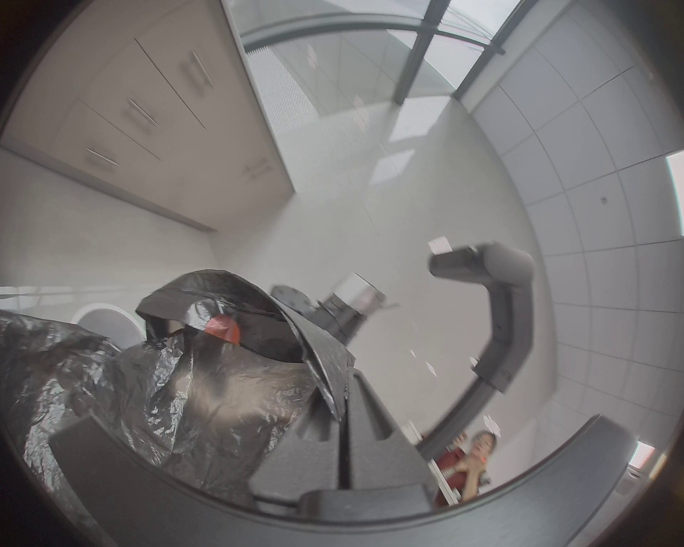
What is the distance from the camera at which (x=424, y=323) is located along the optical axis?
1.312 metres

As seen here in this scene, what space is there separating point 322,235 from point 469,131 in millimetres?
1924

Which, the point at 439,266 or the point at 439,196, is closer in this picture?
the point at 439,266

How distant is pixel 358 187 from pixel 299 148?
588 mm

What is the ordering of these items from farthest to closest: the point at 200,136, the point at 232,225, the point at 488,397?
the point at 232,225, the point at 200,136, the point at 488,397

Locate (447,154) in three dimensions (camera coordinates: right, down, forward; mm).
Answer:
(956, -1096, 1355)

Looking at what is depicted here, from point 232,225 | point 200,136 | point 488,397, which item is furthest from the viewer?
point 232,225

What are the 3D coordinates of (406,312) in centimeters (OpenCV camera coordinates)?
(47.3, 27.4, 130.8)

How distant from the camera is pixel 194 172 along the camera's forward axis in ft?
2.077

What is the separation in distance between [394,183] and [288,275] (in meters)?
1.069

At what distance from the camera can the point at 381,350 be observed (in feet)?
4.245

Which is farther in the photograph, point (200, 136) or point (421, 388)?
point (421, 388)

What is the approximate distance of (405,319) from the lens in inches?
51.47

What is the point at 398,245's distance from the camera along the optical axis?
131.5 cm

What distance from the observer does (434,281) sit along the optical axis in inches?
51.68

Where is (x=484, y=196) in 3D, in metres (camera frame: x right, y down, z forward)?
(1.318, -0.725, 1.365)

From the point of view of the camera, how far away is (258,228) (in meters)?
1.259

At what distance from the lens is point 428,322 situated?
131.3cm

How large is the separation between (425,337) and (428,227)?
0.852m

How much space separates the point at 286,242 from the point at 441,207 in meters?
1.243

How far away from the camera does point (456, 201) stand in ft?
4.422

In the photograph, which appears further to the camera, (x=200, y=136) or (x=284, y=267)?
(x=284, y=267)

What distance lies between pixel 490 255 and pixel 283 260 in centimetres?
126.6
